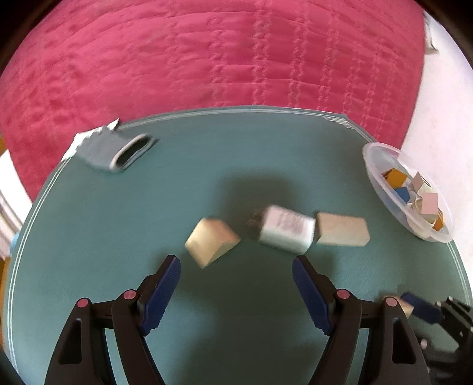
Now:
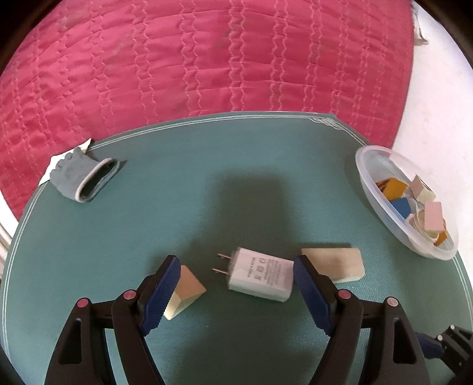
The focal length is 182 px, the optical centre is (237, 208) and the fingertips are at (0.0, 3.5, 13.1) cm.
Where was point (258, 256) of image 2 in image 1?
[286, 211]
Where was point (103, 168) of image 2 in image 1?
[138, 142]
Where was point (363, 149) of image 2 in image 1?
[370, 144]
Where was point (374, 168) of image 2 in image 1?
[380, 161]
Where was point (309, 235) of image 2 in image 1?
[321, 209]
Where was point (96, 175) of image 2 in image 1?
[131, 148]
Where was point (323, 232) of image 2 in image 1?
[332, 209]
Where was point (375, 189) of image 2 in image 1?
[379, 177]
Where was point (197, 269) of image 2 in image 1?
[231, 223]
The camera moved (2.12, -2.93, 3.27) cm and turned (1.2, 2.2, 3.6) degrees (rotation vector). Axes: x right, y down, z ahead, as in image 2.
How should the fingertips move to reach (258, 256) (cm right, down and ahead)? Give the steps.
In image 1: (286, 211)
Lens distortion: small
With the camera's turn undone = (286, 211) rotated by (-1.2, -2.2, -3.6) degrees = (279, 212)
Disparity in y = 212 - 256 = -44 px
Pixels from centre = 212 - 208 = 4 px
Depth = (focal length · move down - pixels from centre · move ahead) / disparity = (182 · (-2.93) - 4 · 3.27) / (-44) = (-533.26 - 13.08) / (-44) = -546.34 / (-44) = 12.4 cm
Right of the camera = (x - centre x) · depth / focal length = (258 - 237) · 12.4 / 182 = 1.4 cm
Down from the camera = (y - centre y) · depth / focal length = (256 - 208) · 12.4 / 182 = 3.3 cm
From the fingertips = (right, down, depth) - fingertips = (1.4, 3.3, 12.4) - (0.0, 3.5, 13.1) = (1.4, -0.2, -0.7) cm
Between the fingers? yes
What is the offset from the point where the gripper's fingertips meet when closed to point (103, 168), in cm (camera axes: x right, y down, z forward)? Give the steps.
In image 1: (138, 142)
Lens distortion: too large to triangulate
Depth ≈ 20.7 cm
Right of the camera ≈ -19.4 cm
Down from the camera ≈ -5.8 cm
From the fingertips = (right, down, depth) - fingertips = (-19.4, -5.8, 20.7) - (0.0, 3.5, 13.1) = (-19.4, -9.3, 7.6) cm
Between the fingers? no
